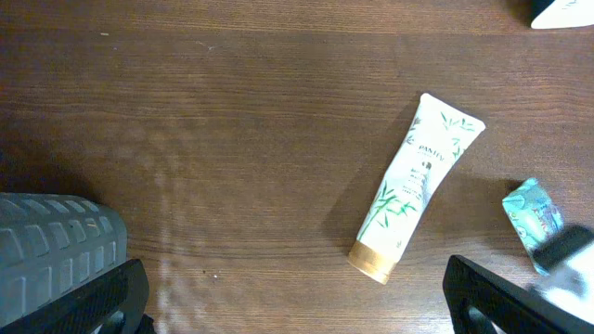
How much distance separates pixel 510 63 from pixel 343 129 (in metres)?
0.22

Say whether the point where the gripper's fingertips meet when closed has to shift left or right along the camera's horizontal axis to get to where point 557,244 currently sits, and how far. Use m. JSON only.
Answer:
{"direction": "right", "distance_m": 0.190}

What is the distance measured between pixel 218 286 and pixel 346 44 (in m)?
0.32

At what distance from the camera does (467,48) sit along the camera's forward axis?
14.21 inches

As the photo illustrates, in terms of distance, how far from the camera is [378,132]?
357 mm

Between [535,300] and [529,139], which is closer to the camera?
[535,300]

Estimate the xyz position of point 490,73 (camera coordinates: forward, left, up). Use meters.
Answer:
(0.360, -0.232, 0.114)

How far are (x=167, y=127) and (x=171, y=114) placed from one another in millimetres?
16

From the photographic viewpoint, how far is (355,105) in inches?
14.09

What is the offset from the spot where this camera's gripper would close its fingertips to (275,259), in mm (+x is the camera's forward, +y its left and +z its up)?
(256, 26, -73)

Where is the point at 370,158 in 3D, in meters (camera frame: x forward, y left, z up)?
(0.356, -0.086, 0.011)

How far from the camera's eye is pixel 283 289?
0.35 m

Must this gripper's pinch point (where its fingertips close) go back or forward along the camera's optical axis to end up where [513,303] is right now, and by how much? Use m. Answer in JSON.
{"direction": "back", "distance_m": 0.029}

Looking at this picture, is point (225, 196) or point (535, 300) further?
point (225, 196)

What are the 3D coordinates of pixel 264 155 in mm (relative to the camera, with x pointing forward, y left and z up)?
(355, 39, 15)

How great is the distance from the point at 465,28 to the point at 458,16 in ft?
0.06

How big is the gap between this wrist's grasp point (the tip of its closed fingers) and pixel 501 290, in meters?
0.06

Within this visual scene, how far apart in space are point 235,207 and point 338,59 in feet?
0.70

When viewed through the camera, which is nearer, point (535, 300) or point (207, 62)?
point (535, 300)

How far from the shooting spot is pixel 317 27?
361 mm

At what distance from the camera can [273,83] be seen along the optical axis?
0.36m

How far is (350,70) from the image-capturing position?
0.36 m

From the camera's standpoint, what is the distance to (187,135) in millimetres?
355

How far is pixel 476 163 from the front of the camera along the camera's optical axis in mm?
356

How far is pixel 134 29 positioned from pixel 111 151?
0.491 feet
